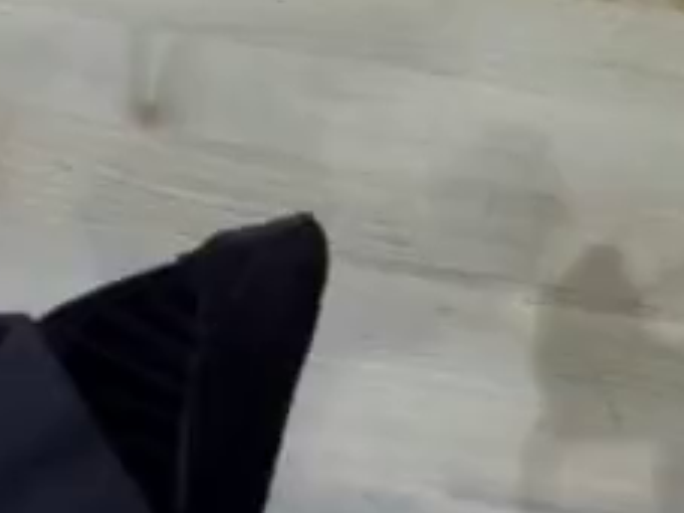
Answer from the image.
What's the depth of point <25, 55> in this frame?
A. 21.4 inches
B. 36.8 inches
A. 21.4 inches
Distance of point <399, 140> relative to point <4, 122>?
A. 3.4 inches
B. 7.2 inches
B. 7.2 inches
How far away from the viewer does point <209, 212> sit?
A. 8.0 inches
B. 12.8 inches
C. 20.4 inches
C. 20.4 inches
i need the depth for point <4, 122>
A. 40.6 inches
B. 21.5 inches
B. 21.5 inches
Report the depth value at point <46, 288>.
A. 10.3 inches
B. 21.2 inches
B. 21.2 inches
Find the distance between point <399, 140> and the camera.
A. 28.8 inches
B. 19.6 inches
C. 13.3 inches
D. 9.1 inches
B. 19.6 inches
